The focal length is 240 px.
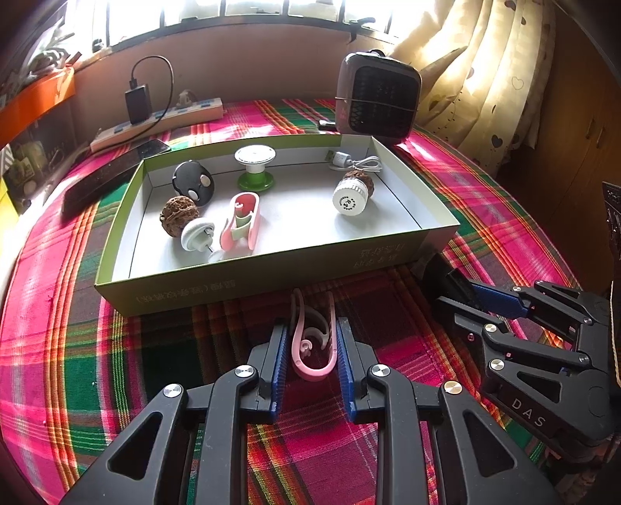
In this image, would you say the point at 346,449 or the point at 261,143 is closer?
the point at 346,449

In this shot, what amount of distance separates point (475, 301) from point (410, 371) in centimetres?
6.4

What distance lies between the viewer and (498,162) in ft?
2.117

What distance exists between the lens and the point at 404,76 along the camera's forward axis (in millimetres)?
226

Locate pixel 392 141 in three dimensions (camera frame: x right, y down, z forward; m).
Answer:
(0.121, -0.179, 0.304)

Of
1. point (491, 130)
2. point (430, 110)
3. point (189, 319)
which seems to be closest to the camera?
point (189, 319)

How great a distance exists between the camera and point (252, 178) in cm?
19.6

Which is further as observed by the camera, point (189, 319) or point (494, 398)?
point (189, 319)

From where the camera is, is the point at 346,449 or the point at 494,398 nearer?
the point at 494,398

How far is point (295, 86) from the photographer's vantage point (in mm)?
457

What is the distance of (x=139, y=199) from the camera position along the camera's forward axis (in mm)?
163

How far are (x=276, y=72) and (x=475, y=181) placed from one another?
475 mm

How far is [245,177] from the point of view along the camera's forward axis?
0.666 feet

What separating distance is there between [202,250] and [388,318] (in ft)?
0.416

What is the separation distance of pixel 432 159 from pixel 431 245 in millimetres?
240

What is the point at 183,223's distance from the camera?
14.3cm

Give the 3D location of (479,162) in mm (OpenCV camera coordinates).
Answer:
(653, -393, 695)

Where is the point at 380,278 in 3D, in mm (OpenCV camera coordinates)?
(48, 10, 160)

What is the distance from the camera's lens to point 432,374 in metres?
0.120

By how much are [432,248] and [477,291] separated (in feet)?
0.157

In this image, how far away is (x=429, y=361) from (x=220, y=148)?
9.46 inches

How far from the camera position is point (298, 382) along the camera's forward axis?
113 mm

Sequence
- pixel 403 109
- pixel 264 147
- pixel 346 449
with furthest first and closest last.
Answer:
pixel 403 109, pixel 264 147, pixel 346 449
